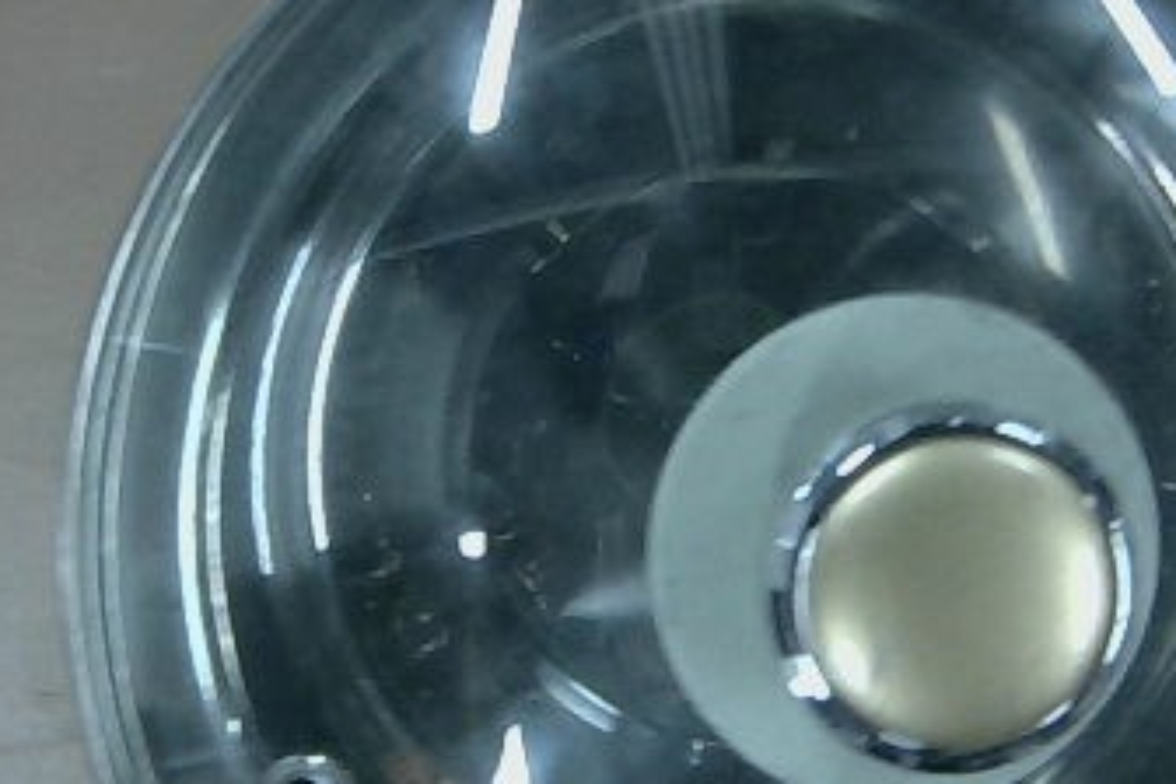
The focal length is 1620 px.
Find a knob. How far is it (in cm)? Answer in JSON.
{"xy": [960, 593], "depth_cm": 19.2}
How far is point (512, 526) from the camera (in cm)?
29.3
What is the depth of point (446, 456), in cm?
28.7
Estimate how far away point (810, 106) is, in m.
0.286
